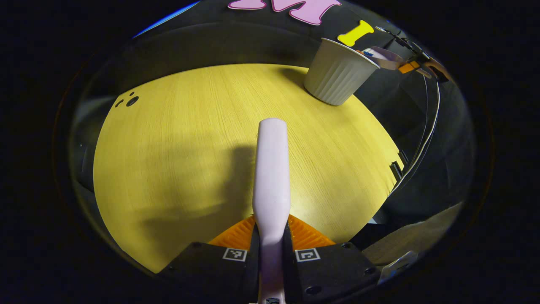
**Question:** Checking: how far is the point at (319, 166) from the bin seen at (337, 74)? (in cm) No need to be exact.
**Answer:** about 24 centimeters

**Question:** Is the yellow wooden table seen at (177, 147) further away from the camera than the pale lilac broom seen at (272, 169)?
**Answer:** yes

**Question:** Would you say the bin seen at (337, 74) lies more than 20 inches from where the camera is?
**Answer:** no

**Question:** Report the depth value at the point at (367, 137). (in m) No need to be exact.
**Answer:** about 0.31 meters

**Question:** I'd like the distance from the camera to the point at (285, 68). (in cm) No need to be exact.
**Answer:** about 37 centimeters

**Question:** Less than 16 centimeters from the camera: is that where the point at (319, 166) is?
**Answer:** no

